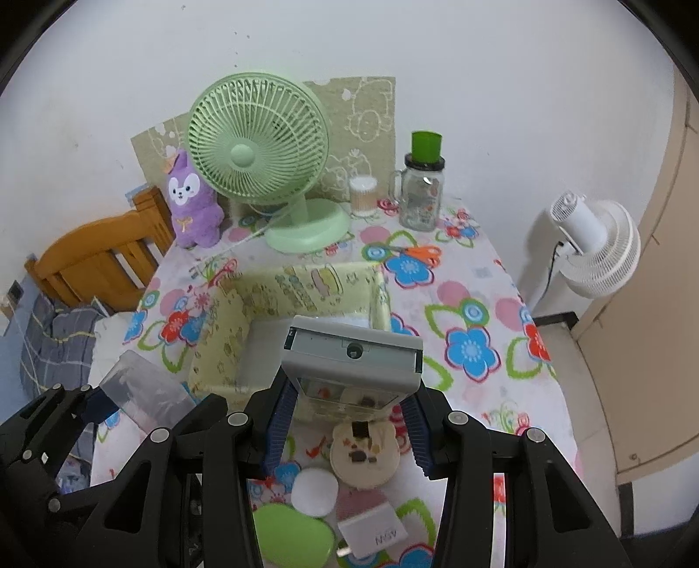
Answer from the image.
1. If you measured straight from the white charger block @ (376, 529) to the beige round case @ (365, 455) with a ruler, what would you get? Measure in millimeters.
It's about 84 mm.
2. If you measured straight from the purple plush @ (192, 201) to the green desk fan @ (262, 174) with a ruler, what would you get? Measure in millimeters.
It's about 241 mm.
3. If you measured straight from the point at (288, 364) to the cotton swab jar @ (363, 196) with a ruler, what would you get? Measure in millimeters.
It's about 475 mm.
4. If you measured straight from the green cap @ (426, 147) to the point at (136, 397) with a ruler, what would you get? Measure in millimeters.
It's about 467 mm.
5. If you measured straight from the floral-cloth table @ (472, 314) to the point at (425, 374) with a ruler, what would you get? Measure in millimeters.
It's about 122 mm.
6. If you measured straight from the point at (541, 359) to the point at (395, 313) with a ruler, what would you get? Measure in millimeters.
It's about 228 mm.
